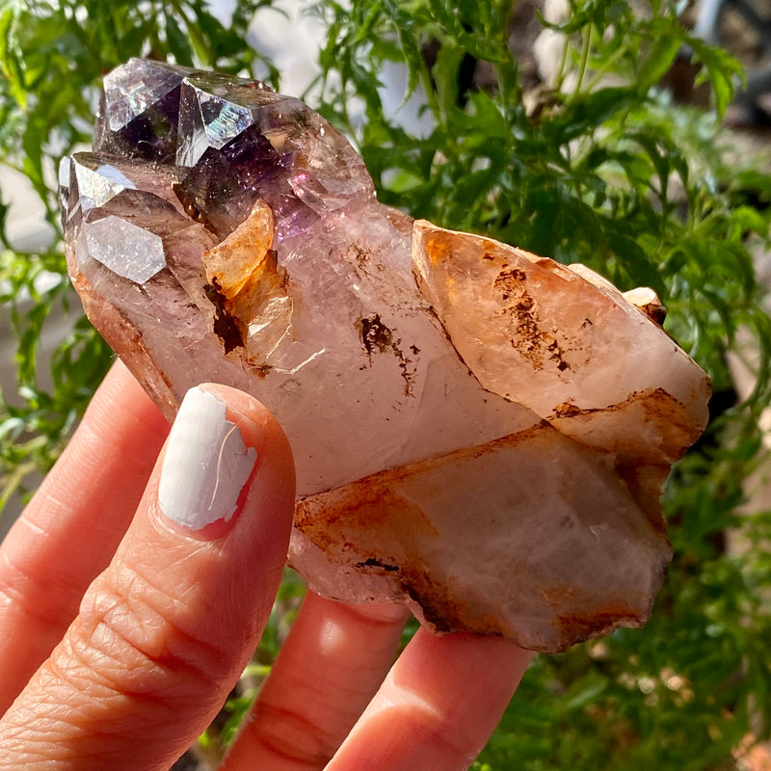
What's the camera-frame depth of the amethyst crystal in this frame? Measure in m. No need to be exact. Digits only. 0.14
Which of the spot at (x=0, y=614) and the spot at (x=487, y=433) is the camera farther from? spot at (x=0, y=614)
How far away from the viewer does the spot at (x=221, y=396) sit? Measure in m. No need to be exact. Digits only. 0.12
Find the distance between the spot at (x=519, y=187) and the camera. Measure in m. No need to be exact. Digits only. 0.16
